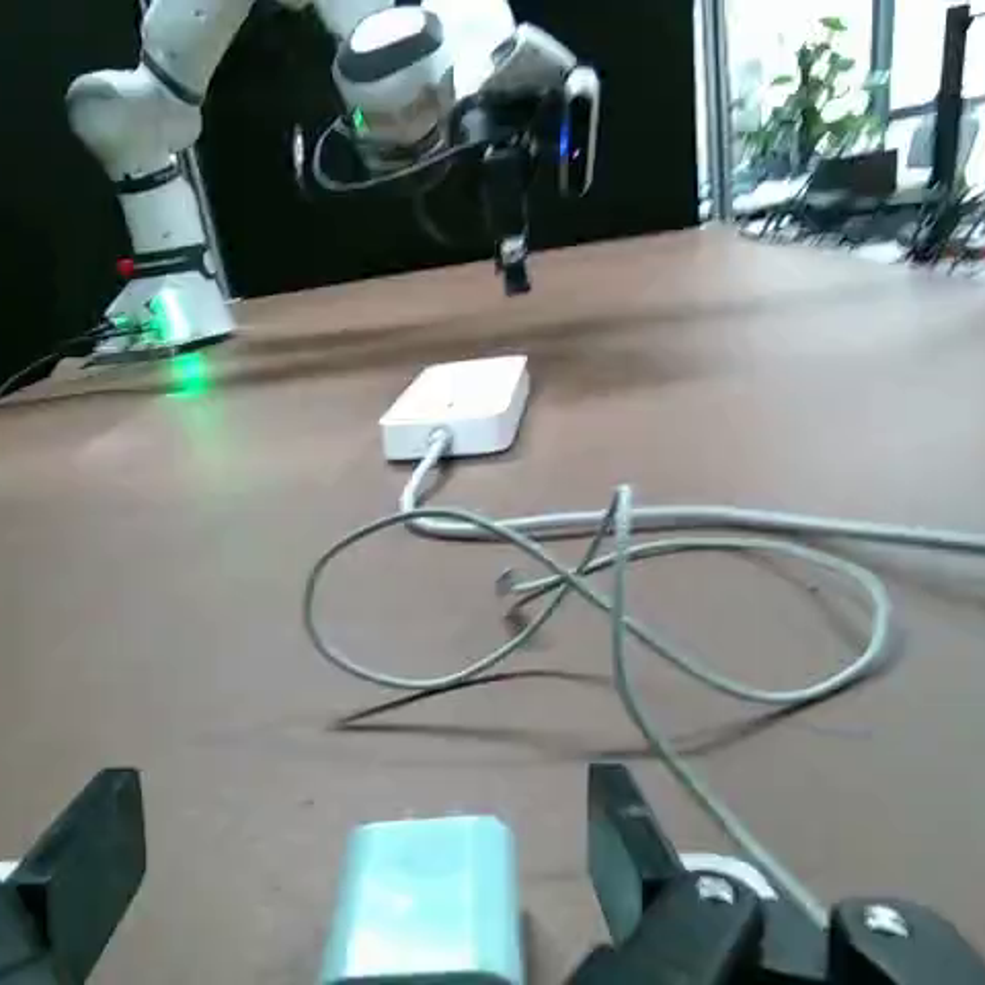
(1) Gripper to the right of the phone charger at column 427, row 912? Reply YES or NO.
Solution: NO.
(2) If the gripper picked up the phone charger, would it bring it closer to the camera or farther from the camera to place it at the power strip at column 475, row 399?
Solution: farther
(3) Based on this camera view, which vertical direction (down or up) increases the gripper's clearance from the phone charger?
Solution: up
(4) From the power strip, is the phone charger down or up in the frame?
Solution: down
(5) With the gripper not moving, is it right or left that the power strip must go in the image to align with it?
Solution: left
